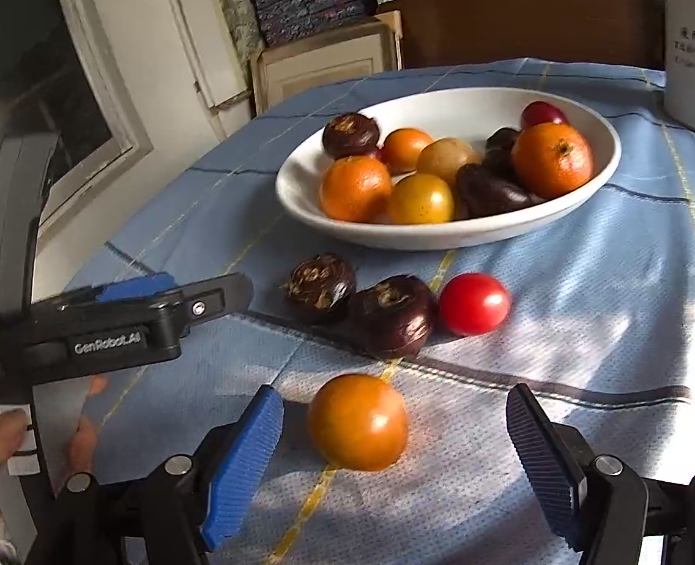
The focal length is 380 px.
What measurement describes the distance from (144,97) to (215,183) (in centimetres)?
103.2

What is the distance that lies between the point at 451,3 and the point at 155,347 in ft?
4.046

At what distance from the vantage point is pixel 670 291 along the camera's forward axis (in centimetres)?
13.9

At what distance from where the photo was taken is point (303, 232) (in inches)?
10.97

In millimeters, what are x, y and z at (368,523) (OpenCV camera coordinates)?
(5, 89, 119)

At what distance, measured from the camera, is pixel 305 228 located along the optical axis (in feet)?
0.926

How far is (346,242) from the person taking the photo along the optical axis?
0.821ft

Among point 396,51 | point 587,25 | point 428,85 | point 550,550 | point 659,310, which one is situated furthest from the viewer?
point 396,51

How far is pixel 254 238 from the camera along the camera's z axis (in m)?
0.298

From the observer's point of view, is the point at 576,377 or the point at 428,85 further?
the point at 428,85

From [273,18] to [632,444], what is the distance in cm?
172.4

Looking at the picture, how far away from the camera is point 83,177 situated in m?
1.065

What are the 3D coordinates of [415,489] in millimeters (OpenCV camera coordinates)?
(23, 77, 124)

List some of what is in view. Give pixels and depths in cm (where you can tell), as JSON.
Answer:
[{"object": "desk", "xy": [668, 303], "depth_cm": 13.5}, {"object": "window", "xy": [20, 78]}]

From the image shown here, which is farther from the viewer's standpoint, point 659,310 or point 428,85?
point 428,85

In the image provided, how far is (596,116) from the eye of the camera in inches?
8.75

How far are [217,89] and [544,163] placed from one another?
1494 millimetres

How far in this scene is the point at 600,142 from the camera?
0.207 meters
